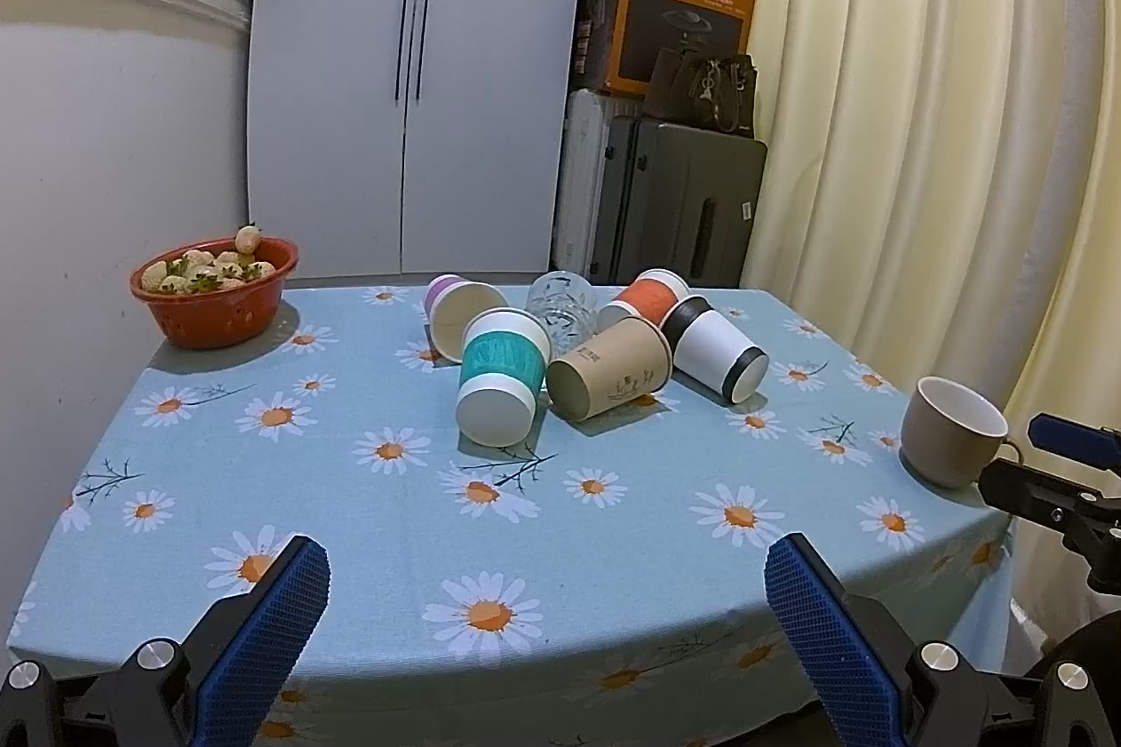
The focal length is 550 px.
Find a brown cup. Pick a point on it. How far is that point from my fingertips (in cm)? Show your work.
Where the fingertips would meet: at (549, 532), depth ≈ 13.1 cm
Brown cup: at (624, 361), depth ≈ 42.8 cm
Forward = object depth - fingertip depth = 42.8 - 13.1 = 29.7 cm
Right of the fingertips ≈ 5.8 cm
Down from the fingertips ≈ -5.6 cm
Total distance = sqrt(forward^2 + right^2 + down^2) = sqrt(29.7^2 + 5.8^2 + (-5.6)^2) = 30.8 cm
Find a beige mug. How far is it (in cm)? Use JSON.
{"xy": [955, 430], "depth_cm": 36.1}
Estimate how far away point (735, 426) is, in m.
0.456
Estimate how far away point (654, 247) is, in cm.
139.9
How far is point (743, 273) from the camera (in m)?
1.472
